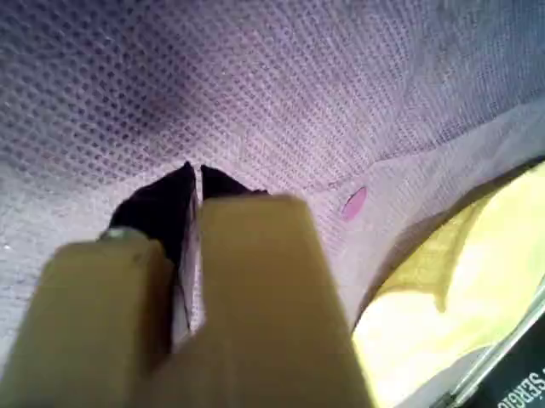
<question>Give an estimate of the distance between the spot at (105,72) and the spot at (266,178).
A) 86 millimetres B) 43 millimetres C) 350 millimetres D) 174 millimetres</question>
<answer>B) 43 millimetres</answer>
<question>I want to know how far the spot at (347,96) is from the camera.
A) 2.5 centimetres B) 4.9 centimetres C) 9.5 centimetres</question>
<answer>C) 9.5 centimetres</answer>
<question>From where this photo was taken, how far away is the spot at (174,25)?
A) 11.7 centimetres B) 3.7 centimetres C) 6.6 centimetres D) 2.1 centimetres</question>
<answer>C) 6.6 centimetres</answer>
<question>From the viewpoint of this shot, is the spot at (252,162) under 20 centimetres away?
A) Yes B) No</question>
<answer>A) Yes</answer>
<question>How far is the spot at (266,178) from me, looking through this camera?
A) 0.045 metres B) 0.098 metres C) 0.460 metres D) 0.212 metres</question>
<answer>B) 0.098 metres</answer>
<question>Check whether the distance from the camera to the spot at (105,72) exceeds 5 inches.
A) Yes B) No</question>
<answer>B) No</answer>
